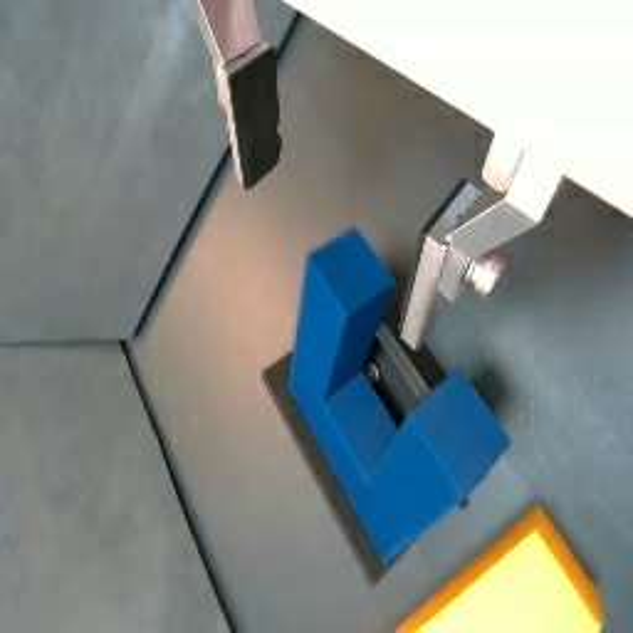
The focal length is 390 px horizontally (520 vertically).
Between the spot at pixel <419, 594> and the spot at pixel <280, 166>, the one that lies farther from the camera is the spot at pixel <280, 166>.
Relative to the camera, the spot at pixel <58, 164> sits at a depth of 331 mm.
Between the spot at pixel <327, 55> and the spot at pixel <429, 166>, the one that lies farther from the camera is the spot at pixel <327, 55>.
